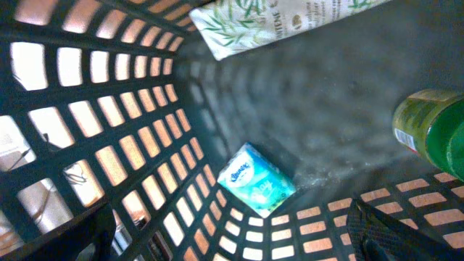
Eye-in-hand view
Trimming the image upward from its lower edge, which of the Kleenex pack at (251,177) or the green-capped bottle at (429,113) is the first to be trimmed off?
the Kleenex pack
To shift the view from the Kleenex pack toward the green-capped bottle at (429,113), should the camera pan left or right?
right
If a laser dot intended for the green-capped bottle at (429,113) fell on the Kleenex pack, would the dot be off to the left or right of where it should be?
left
